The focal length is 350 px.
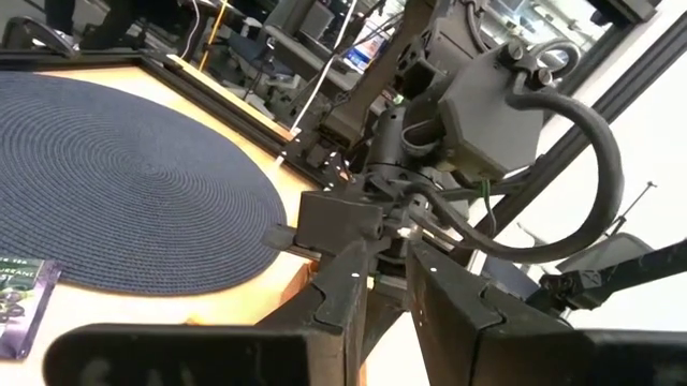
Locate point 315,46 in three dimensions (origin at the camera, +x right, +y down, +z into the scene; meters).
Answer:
(-0.094, -0.443, 1.023)

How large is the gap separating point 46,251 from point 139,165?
16.6 cm

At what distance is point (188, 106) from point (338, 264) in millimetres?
632

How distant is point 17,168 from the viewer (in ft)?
1.033

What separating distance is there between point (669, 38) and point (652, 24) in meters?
3.064

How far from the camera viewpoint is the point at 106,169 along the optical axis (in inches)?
14.94

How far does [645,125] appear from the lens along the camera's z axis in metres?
2.979

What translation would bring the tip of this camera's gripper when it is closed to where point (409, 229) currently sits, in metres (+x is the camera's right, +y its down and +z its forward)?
(0.030, 0.002, 0.111)

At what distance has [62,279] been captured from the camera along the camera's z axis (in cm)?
26.3

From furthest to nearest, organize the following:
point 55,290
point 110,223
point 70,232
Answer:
point 110,223
point 70,232
point 55,290

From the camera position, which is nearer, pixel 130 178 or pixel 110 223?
pixel 110 223

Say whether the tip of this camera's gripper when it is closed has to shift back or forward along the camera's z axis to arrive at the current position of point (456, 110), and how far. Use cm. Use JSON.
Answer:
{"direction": "forward", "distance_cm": 7.0}

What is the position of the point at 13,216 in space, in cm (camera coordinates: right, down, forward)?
(-27.0, 1.6, 27.9)

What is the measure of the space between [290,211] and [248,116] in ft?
0.875

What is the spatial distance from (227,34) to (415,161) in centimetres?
286.7

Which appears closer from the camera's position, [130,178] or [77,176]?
[77,176]

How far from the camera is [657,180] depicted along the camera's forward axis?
290.6 centimetres

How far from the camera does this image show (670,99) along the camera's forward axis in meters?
2.862

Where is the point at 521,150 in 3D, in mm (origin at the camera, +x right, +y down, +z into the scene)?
(94, -25, 187)

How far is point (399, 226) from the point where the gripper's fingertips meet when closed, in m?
0.095

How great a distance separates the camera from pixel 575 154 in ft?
2.000

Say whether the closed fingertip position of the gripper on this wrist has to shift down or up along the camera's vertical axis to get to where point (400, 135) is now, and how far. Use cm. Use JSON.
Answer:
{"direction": "up", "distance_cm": 6.3}

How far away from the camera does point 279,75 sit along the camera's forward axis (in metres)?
2.877

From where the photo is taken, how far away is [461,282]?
0.076 meters

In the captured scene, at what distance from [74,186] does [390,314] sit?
0.326 metres

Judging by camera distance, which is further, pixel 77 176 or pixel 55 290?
pixel 77 176

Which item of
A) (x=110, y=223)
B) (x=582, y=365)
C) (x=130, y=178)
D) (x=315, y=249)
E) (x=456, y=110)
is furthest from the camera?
(x=130, y=178)
